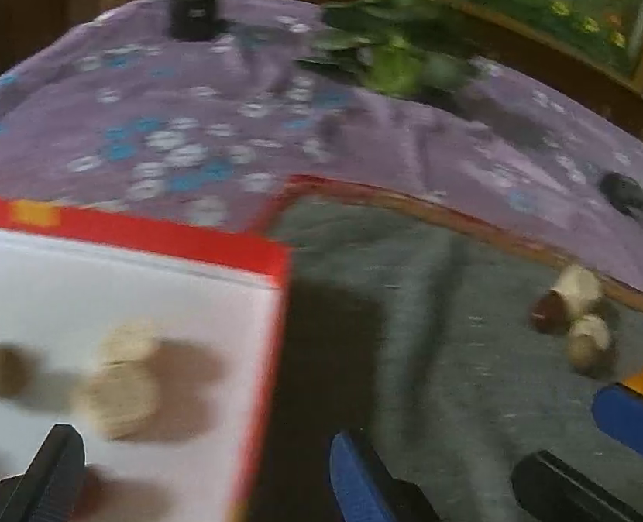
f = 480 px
How far apart are the spot at pixel (x=100, y=229) and the spot at pixel (x=407, y=118) in real space, point to point, in centimeters? approx. 30.1 cm
depth from camera for the spot at pixel (x=100, y=229)
Give it in centimeters. approx. 22.3 cm
distance camera the spot at pixel (x=439, y=79)
Give it in centimeters. approx. 41.7 cm
What is the depth value of the spot at pixel (x=407, y=118), in centimeters? approx. 42.4 cm
Estimate how far from the lens the spot at pixel (x=137, y=119) is. Give it in centimeters. approx. 34.8 cm
